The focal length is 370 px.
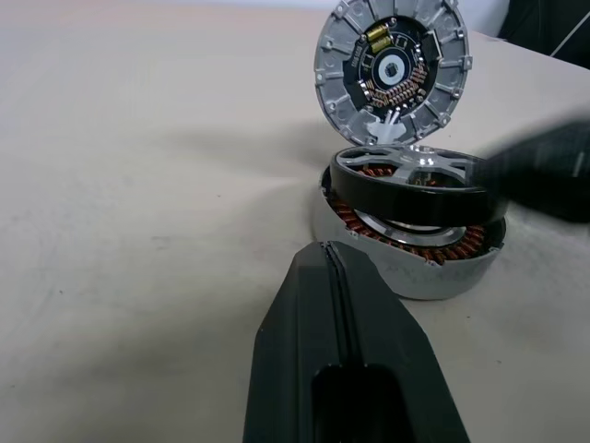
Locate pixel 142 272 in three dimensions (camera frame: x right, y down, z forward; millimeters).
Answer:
(-67, 21, 159)

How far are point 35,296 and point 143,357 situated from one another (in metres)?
0.055

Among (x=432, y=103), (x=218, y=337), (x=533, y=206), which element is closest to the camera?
(x=533, y=206)

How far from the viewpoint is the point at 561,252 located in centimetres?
21.1

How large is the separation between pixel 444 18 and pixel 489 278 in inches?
5.53

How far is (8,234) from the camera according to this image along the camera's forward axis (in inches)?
6.60

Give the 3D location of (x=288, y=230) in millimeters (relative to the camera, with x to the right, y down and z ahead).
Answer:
(-3, 2, 195)

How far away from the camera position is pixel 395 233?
15.9cm

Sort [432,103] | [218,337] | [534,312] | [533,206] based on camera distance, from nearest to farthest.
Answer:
1. [533,206]
2. [218,337]
3. [534,312]
4. [432,103]

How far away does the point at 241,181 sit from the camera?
224mm

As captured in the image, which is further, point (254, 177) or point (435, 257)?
point (254, 177)

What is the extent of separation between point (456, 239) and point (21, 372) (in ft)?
0.571

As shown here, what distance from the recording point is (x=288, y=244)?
18.6cm

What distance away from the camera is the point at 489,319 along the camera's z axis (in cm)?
16.5

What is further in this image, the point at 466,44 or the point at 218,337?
the point at 466,44

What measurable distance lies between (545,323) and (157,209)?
0.199 metres

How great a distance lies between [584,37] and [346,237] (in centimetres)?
100.3

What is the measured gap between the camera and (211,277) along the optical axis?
0.532 feet

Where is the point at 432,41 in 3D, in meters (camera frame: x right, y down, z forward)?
(0.076, -0.102, 0.198)

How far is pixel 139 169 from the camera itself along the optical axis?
0.726 feet

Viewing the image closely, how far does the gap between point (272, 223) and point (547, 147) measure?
0.426 feet

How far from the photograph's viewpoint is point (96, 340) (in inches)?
5.19

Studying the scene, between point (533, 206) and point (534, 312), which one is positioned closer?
point (533, 206)
